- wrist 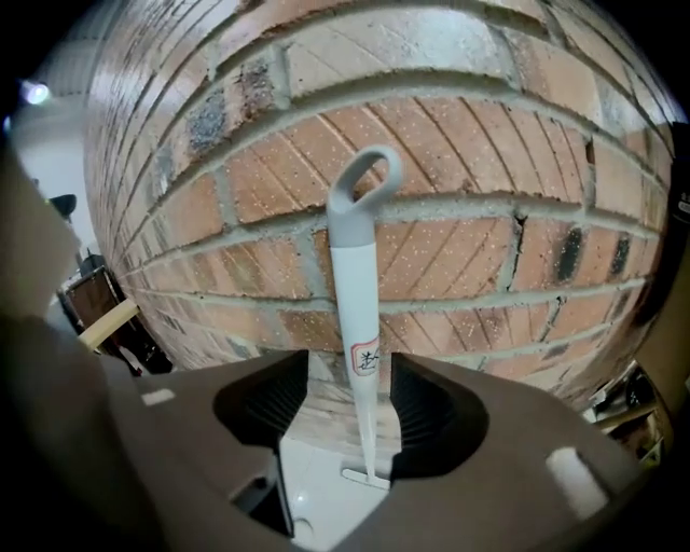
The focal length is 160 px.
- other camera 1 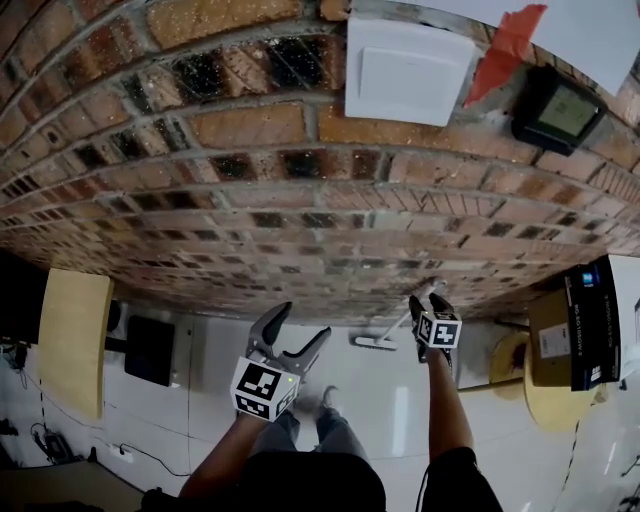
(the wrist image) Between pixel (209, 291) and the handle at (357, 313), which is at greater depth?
pixel (209, 291)
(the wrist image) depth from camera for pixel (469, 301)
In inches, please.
3.5
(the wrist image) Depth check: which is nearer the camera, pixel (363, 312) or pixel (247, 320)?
pixel (363, 312)
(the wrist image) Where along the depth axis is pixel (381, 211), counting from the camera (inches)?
3.1
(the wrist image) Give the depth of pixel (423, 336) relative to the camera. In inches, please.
4.3
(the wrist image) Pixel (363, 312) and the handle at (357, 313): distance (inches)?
0.1
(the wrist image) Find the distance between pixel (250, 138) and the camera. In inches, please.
2.8
